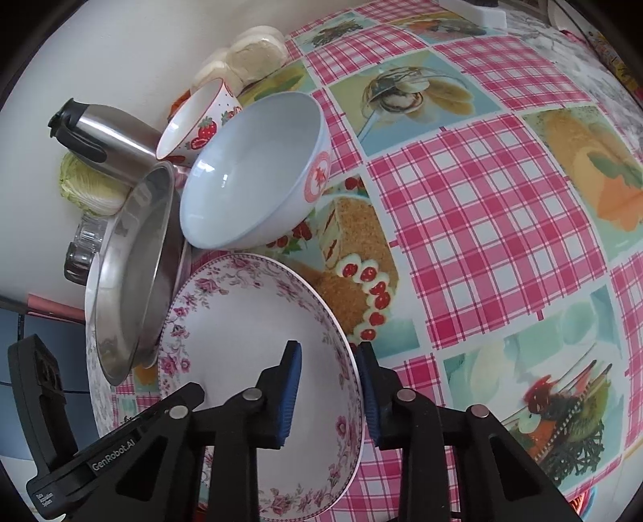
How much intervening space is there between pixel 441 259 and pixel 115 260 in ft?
1.182

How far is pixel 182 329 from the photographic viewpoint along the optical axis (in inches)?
6.92

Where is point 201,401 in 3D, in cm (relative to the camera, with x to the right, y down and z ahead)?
(-9.9, 9.4, 16.2)

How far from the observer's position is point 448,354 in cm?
10.9

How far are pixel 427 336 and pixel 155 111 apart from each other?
67.0 centimetres

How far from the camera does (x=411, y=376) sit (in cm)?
11.5

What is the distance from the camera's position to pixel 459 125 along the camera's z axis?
12.4 centimetres

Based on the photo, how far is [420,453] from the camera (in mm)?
50

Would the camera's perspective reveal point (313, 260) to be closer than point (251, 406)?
No

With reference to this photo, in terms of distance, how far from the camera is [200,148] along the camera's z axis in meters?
0.195

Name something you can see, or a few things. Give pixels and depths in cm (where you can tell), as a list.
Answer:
- glass dish [84,245]
- pale blue bowl [257,173]: 16.1 cm
- steel kettle [105,137]
- strawberry-pattern bowl [197,125]: 16.9 cm

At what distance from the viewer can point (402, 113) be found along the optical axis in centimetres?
14.6

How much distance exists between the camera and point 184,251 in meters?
0.172

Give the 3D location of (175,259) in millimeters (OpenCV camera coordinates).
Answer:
(-109, -17, 154)

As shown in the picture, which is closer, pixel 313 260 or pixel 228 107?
pixel 313 260

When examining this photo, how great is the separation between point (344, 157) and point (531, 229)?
0.132m

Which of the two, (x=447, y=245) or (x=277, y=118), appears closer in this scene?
(x=447, y=245)

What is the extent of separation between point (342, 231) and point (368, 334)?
0.209ft
